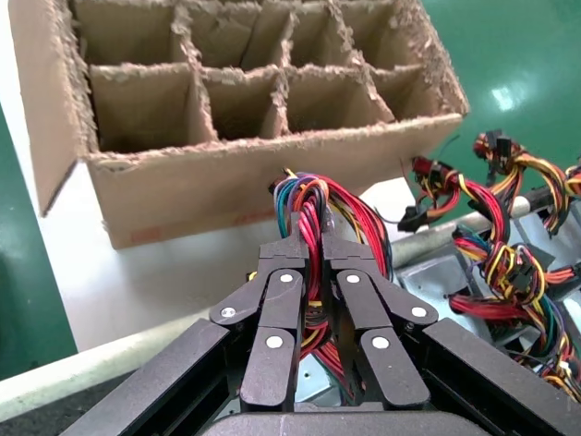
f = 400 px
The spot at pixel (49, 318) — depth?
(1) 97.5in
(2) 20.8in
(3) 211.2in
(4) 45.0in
4
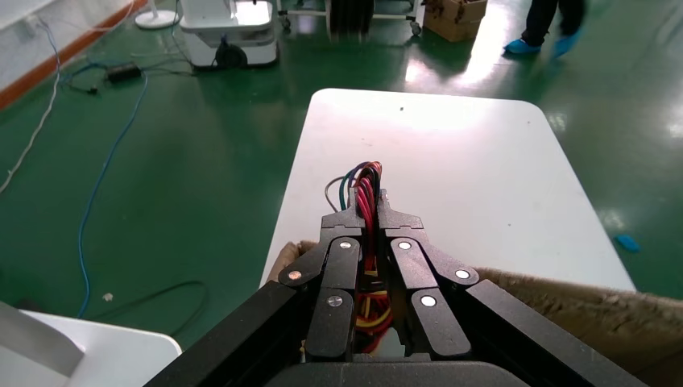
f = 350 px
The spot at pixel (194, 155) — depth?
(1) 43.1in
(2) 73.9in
2
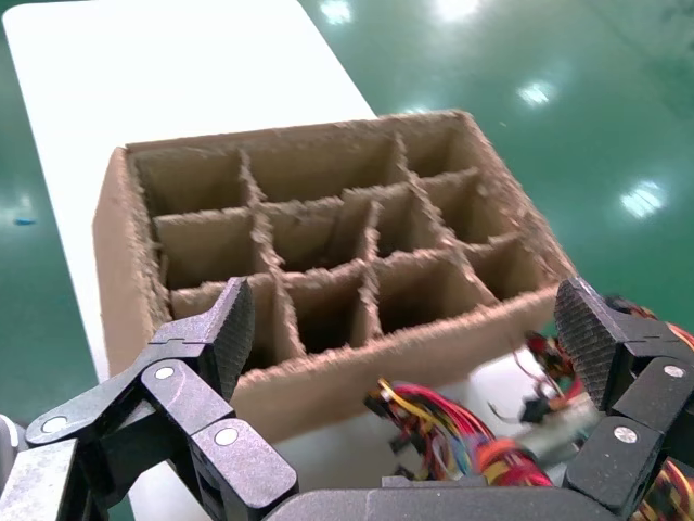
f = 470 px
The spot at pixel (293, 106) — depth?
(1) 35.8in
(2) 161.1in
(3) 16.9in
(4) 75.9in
1
